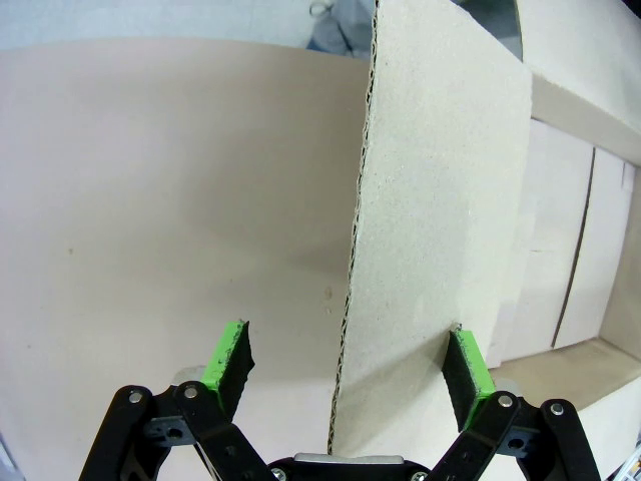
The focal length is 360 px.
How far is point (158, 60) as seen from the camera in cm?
20.0

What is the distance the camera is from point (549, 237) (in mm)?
313

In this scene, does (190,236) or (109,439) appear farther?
(190,236)

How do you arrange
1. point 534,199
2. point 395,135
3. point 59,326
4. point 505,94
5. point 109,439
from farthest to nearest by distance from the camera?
point 534,199, point 59,326, point 505,94, point 395,135, point 109,439

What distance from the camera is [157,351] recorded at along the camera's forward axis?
9.85 inches

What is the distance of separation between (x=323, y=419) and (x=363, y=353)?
216mm

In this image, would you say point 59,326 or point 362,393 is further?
point 59,326

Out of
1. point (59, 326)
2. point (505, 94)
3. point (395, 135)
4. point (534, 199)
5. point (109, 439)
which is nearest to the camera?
point (109, 439)

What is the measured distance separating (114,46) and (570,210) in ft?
1.395

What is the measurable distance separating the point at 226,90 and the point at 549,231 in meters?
0.316

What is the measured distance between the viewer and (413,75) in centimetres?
11.1

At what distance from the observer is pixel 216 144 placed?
22.7 centimetres

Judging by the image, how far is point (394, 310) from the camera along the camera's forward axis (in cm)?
13.0

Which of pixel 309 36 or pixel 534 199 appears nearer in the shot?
pixel 309 36

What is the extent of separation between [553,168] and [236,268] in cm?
29.7

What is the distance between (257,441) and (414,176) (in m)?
0.282

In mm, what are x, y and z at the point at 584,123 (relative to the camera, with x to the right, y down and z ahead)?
(218, -101, 231)

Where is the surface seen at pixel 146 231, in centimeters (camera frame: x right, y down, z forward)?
(-11.8, -0.9, 22.8)

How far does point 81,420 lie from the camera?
24.4cm

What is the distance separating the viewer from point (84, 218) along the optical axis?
0.696ft

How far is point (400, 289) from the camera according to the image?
129 millimetres

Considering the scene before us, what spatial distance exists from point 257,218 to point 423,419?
0.165 metres

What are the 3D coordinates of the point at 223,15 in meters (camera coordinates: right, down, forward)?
(-0.065, -0.155, 0.205)
